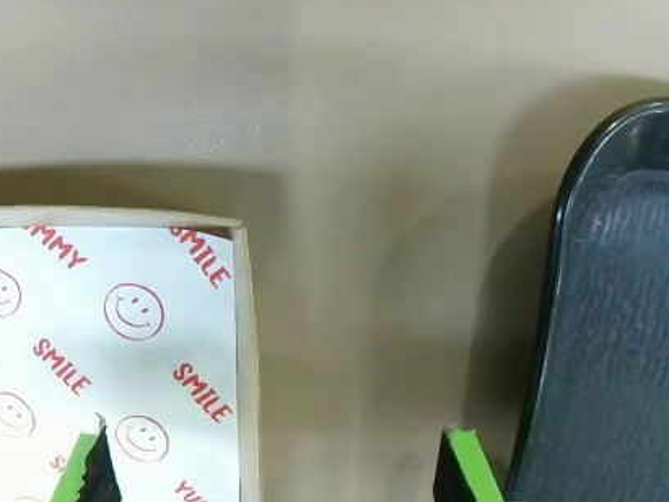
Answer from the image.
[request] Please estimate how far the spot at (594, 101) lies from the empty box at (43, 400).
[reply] about 0.186 m
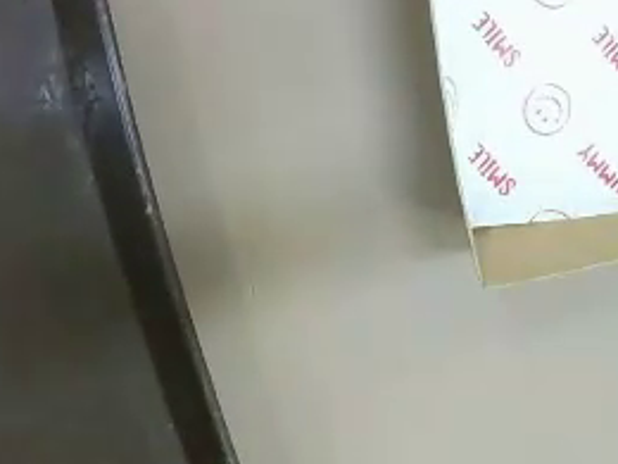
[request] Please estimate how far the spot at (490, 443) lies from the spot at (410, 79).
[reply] about 0.140 m
